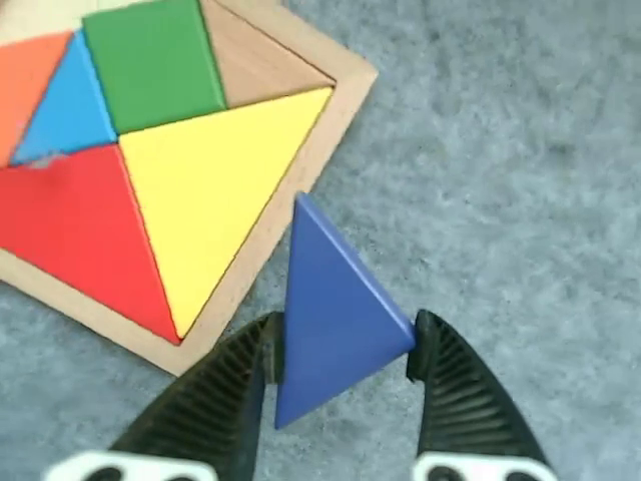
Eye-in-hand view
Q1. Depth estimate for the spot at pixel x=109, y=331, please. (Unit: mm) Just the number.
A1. 150

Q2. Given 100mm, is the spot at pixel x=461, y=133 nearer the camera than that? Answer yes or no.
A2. No.

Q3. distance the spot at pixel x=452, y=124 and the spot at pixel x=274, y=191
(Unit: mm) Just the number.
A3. 63

